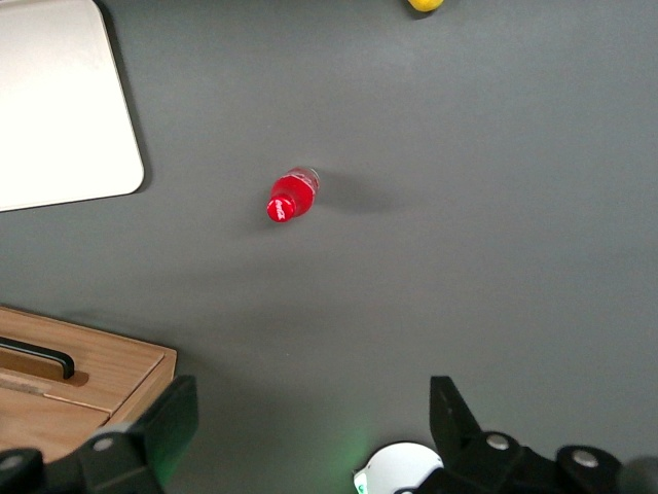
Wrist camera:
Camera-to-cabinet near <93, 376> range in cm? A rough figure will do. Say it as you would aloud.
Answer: fifty-six centimetres
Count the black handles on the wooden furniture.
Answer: There is one black handle.
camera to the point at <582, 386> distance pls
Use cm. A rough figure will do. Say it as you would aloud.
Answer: sixty-seven centimetres
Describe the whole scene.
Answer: A plain gray surface fills most of the view, with a small red bottle lying on it and a bit of a yellow object at the top edge. A flat white panel with a rounded corner is at the upper left, and a light wooden piece with a black handle is at the lower left. Black gripper parts reach in along the bottom, near a rounded white object.
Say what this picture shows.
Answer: A small red bottle lies on a gray surface, with a white panel, a wooden piece with a black handle and black gripper parts around the edges.
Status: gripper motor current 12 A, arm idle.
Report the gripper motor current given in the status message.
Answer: The gripper motor current is 12 A.
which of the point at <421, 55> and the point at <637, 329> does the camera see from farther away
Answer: the point at <637, 329>
